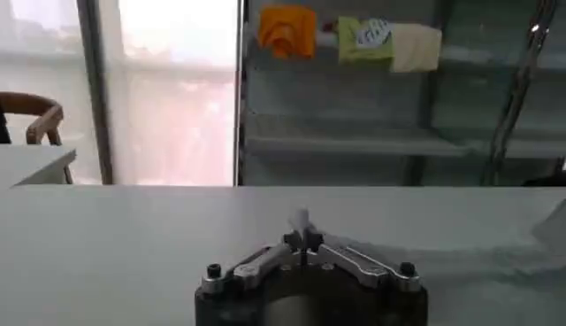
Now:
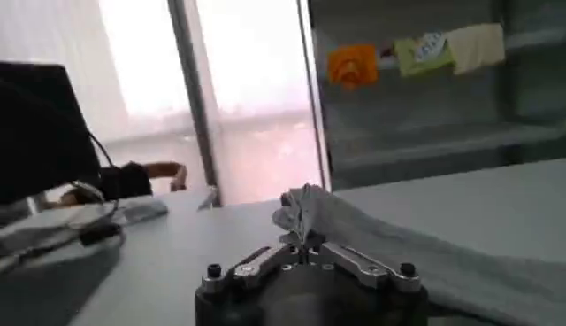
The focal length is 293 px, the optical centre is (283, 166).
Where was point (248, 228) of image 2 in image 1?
[76, 236]
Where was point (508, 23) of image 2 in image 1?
[444, 32]
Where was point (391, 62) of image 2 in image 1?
[331, 40]
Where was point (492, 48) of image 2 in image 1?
[428, 54]
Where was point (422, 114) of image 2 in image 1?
[349, 105]
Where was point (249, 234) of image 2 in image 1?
[73, 248]
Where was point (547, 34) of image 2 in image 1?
[475, 54]
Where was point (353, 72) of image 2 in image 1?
[288, 39]
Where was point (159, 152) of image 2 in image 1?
[28, 81]
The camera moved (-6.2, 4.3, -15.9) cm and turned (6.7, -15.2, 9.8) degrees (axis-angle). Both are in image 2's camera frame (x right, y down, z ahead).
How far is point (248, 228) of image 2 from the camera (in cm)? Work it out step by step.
In image 1: (76, 236)
Lens distortion: small
Without the rotation = (76, 236) rotated by (-6.7, 15.2, -9.8) degrees = (186, 287)
Disparity in x = 186 - 248 = -62 px
Pixels from centre = 186 - 283 = -97 px
Depth = (focal length * move right - pixels from centre * move ahead) / disparity = (293 * (-6.2) - (-97) * (-15.9)) / (-62) = (-1816.6 - 1542.3) / (-62) = -3358.9 / (-62) = 54.2 cm
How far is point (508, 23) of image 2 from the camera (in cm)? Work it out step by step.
In image 1: (444, 32)
Lens distortion: small
Without the rotation = (444, 32) rotated by (-6.7, 15.2, -9.8) degrees = (523, 15)
Disparity in x = 523 - 508 = 15 px
Pixels from centre = 523 - 283 = 240 px
Depth = (focal length * move right - pixels from centre * move ahead) / disparity = (293 * (-6.2) - 240 * (-15.9)) / 15 = (-1816.6 - (-3816)) / 15 = 1999.4 / 15 = 133.3 cm
